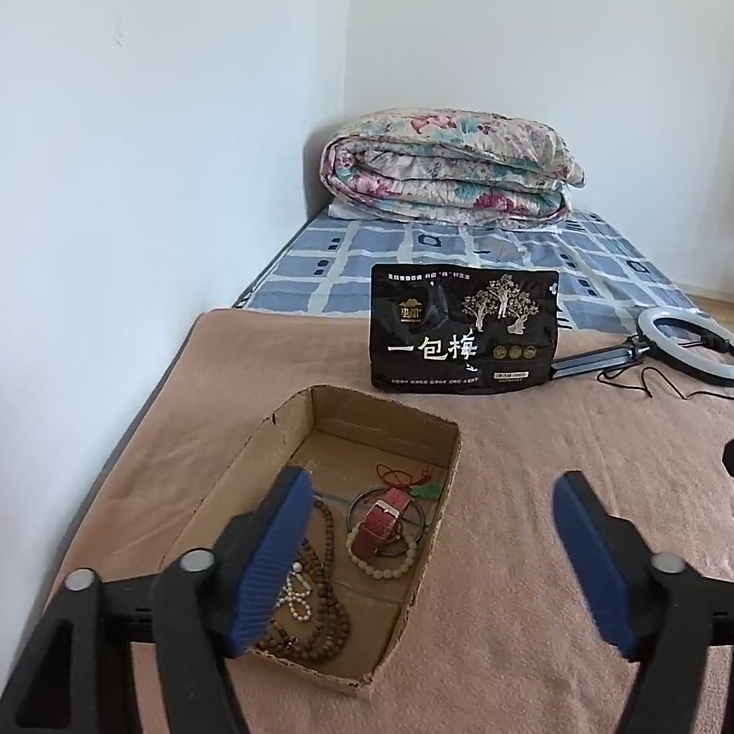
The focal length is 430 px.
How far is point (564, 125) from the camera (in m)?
1.444
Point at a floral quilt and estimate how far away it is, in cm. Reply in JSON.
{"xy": [397, 163], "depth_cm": 109.4}
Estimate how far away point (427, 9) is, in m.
1.197
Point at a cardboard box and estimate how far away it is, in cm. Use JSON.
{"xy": [343, 435], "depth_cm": 45.2}
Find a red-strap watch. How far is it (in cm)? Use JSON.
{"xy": [378, 527], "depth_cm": 30.9}
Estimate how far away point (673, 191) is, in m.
1.560
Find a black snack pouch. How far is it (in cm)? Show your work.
Location: (448, 328)
Opposite edges: (371, 327), (557, 331)
Apparent size = √((557 − 371)² + (331 − 327)²) = 186 px
Actual size ≈ 23.5 cm
Depth = focal length × actual size / apparent size = 430 × 23.5 / 186 = 54.3 cm
